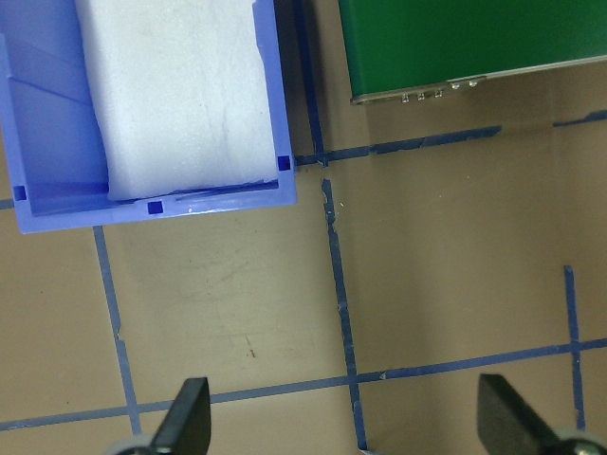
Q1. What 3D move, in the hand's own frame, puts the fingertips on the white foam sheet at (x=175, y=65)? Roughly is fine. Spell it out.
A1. Thirteen centimetres to the left / eighteen centimetres up / twenty-seven centimetres forward.

